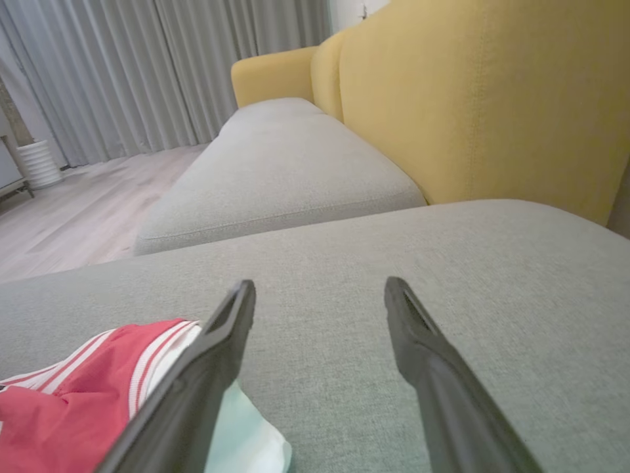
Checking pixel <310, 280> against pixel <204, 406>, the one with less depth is pixel <204, 406>.
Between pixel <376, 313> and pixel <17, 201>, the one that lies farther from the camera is pixel <17, 201>.
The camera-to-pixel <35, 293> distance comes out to 0.353 metres.
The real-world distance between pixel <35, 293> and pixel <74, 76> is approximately 3.881 metres.
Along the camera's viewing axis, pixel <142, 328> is 0.211 metres out.
